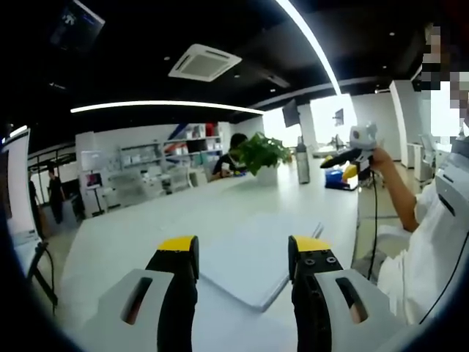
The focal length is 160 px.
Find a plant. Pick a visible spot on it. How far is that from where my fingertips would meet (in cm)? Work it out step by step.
Where the fingertips would meet: pixel (238, 231), depth ≈ 12.4 cm
Plant: pixel (261, 150), depth ≈ 90.2 cm
Ahead = object depth - fingertip depth = 90.2 - 12.4 = 77.8 cm
Right of the fingertips ≈ 11.7 cm
Down from the fingertips ≈ -17.6 cm
Straight-line distance = √(ahead² + right² + down²) = √(77.8² + 11.7² + (-17.6)²) = 80.6 cm
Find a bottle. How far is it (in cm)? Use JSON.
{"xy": [302, 155], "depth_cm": 84.1}
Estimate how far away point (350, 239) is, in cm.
28.1
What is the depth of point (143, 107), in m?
3.644
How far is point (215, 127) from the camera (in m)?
6.315
